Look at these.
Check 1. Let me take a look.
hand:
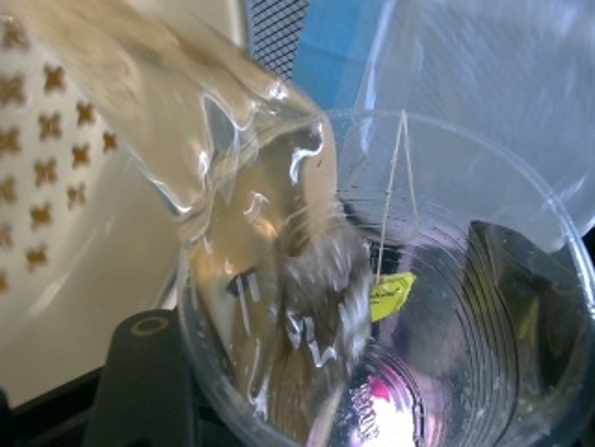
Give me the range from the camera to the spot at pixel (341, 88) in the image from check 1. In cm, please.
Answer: 16.2
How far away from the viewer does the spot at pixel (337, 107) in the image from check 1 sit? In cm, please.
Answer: 16.6
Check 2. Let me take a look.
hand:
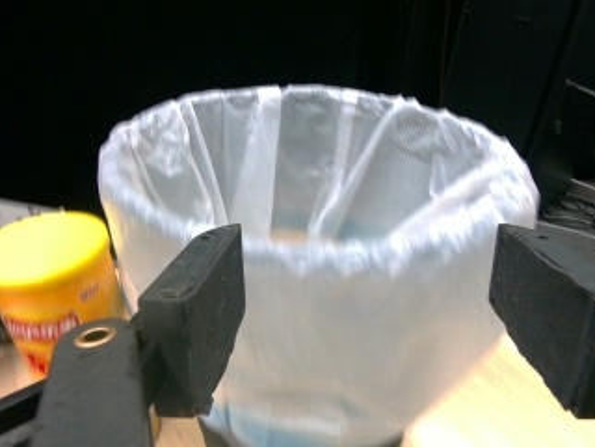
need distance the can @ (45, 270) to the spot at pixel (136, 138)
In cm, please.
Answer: 9.0
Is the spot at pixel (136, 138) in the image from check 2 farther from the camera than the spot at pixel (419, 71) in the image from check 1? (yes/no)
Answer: Yes.
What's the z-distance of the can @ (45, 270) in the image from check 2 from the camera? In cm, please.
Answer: 24.0
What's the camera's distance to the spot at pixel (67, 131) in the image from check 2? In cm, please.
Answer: 104.5
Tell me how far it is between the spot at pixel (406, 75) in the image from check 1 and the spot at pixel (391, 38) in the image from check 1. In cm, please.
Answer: 1.5
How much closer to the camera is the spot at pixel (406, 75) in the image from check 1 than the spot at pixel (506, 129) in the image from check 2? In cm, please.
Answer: 137.4
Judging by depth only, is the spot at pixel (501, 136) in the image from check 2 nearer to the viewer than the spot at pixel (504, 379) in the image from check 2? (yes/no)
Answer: No.
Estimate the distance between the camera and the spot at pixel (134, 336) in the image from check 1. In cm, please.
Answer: 7.2
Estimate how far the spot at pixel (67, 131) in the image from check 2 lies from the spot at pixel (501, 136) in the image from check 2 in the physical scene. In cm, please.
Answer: 147.6
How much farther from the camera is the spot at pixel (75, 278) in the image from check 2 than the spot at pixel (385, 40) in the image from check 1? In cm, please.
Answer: 9.8
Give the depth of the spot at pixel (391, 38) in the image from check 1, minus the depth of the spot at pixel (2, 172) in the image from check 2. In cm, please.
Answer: -85.7
